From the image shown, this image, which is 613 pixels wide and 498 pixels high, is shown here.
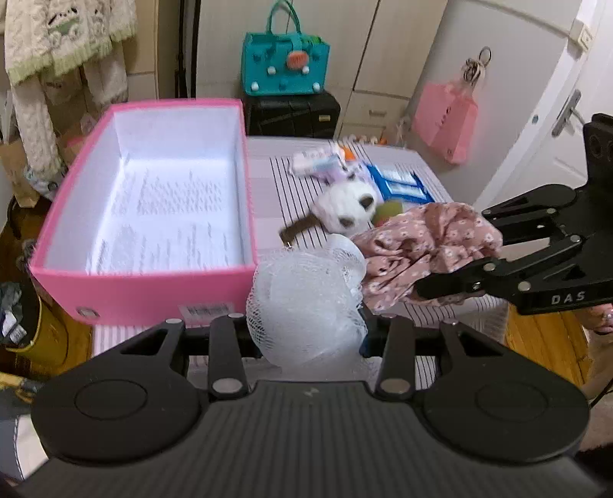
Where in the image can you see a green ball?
(387, 211)

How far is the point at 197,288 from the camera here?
20.6cm

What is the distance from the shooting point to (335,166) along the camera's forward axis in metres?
0.431

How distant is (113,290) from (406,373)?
0.219 m

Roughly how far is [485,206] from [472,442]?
120.8 cm

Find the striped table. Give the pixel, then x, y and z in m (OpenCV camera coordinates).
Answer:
[291, 199], at (-0.026, -0.054, 0.422)

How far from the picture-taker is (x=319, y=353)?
104 millimetres

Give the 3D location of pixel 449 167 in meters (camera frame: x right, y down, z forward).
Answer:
(0.602, -0.297, 1.101)

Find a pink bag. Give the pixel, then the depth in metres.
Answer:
[444, 119], 1.013 metres

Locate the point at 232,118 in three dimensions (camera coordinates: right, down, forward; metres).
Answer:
(-0.112, -0.172, 0.385)

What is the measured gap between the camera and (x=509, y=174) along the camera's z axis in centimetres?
87.4

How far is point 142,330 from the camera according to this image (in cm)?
25.0

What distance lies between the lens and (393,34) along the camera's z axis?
0.980 m

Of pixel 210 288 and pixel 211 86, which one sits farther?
pixel 211 86

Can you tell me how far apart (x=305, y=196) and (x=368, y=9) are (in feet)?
3.253

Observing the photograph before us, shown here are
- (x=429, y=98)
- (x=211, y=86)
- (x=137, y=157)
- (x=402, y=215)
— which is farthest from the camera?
(x=429, y=98)

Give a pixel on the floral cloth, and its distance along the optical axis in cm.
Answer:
[422, 245], 16.5 cm

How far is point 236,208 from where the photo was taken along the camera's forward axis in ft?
1.238

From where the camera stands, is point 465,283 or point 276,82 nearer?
point 465,283

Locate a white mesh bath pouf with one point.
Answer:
(307, 299)

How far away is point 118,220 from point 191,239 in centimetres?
11.3

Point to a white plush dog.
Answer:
(345,207)

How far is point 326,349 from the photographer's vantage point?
10.4 centimetres
